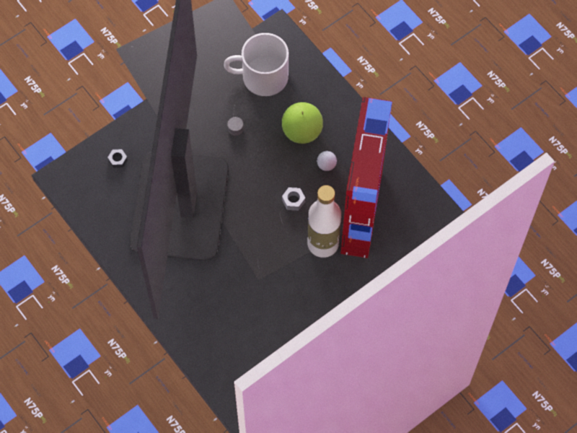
### i need the depth for the cylinder near (235, 126)
Give it in m. Number only.
2.95

### What's the distance from my viewpoint to the nut near (293, 193)? Give it in m. Number only.
2.90

### How far is the mug near (262, 64) from me, looking through this camera? Give it in m. Number only.
3.02

### Between the nut near (293, 193) and the cylinder near (235, 126), how far is it? Give it in m. Number only.
0.18

### Depth of the spot at pixel (10, 243) from the viewer? Give it in m. Number only.
3.72

### what depth is the box near (365, 176) at
Give it in m. Number only.
2.60

### Judge whether the spot at pixel (85, 214) lies more than 1 m away from the camera.
Yep.

### How far back from the lens is the spot at pixel (196, 186)? Give it in m. Number only.
2.91

